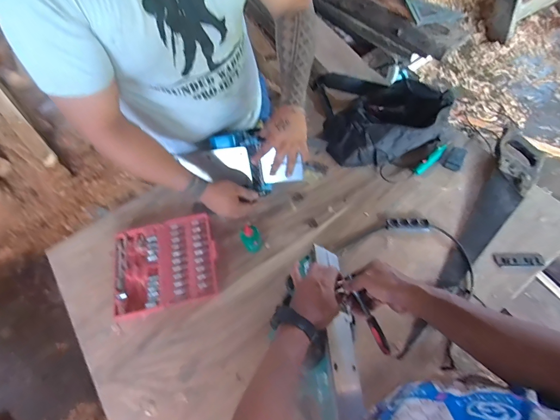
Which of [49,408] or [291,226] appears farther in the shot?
[49,408]

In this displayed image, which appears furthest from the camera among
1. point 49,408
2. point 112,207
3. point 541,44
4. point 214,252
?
point 541,44

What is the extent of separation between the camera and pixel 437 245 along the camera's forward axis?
0.799 m

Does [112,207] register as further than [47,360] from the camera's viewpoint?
Yes

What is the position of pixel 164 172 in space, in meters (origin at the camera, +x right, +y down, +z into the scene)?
(-0.269, -0.088, 0.744)

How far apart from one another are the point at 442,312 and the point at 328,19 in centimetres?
249.3

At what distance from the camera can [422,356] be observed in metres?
0.706

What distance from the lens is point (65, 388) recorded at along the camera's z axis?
145.0cm

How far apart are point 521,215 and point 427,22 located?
1521 millimetres

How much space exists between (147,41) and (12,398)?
1.673 m

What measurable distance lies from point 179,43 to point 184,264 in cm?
51.3

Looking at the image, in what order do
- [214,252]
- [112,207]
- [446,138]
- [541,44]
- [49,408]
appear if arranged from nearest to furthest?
[214,252]
[446,138]
[49,408]
[112,207]
[541,44]

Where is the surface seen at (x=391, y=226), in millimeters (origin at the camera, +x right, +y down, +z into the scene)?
(291, 42, 837)

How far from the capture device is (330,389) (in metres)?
0.548

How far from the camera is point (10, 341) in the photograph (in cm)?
152.3

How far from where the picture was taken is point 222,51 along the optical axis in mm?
698

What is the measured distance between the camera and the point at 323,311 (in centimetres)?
55.3

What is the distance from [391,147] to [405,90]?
8.39 inches

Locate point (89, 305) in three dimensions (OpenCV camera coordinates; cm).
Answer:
(-47.9, 24.0, 80.5)

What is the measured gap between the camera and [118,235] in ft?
2.892

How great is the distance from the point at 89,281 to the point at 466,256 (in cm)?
95.8

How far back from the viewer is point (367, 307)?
1.964 ft

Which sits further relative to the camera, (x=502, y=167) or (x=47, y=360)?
(x=47, y=360)
